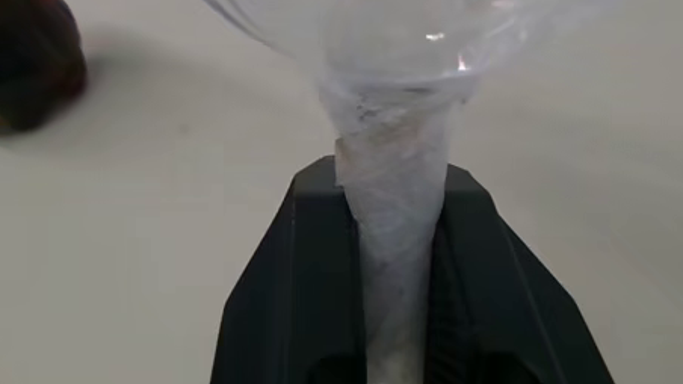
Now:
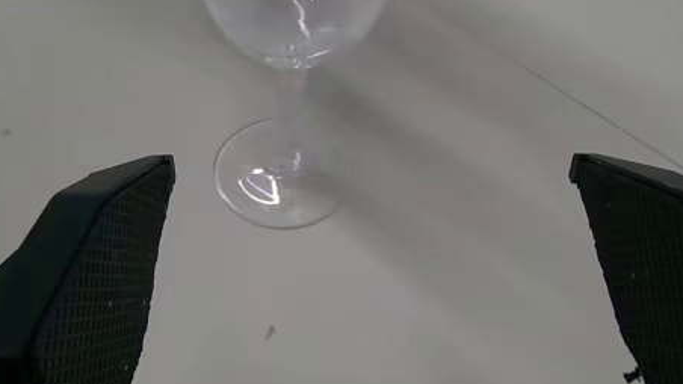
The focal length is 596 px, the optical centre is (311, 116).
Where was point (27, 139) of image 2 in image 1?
out of view
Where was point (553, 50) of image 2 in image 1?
out of view
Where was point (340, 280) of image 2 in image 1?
out of view
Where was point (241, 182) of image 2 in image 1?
out of view
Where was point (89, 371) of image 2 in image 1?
on the gripper
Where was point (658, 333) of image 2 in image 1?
on the gripper
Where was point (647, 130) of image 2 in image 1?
out of view
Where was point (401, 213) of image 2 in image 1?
out of view
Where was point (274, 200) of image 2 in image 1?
out of view
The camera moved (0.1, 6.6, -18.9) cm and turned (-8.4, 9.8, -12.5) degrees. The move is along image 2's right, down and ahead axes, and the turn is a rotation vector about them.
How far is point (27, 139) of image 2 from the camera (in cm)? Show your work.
Same point in image 1: out of view, so can't triangulate
Depth ≈ 29.9 cm
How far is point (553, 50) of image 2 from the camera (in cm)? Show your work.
Same point in image 1: out of view, so can't triangulate
Depth ≈ 38.8 cm
